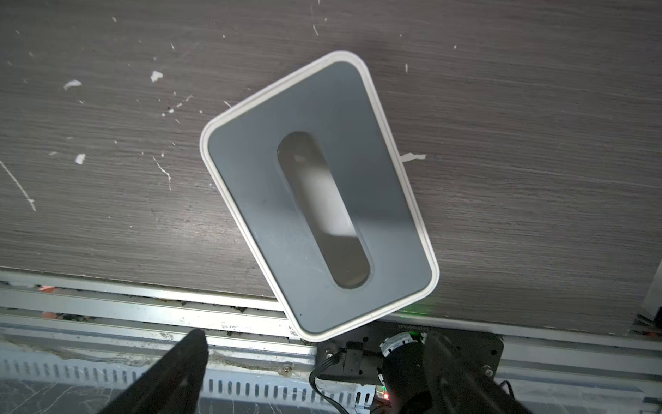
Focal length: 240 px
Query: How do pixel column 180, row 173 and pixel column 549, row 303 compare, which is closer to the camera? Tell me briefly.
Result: Pixel column 180, row 173.
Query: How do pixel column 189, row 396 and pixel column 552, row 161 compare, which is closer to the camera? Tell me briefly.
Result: Pixel column 189, row 396.
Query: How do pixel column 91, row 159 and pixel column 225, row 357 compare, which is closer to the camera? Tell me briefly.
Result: Pixel column 91, row 159.
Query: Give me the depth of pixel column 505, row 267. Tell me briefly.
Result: Somewhere near 247 millimeters.
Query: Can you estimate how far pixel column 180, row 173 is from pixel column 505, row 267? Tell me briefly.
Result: ~329 millimeters
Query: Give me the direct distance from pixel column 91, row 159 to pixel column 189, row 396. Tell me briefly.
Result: 240 millimeters
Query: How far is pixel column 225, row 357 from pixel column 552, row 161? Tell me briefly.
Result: Just about 373 millimeters.
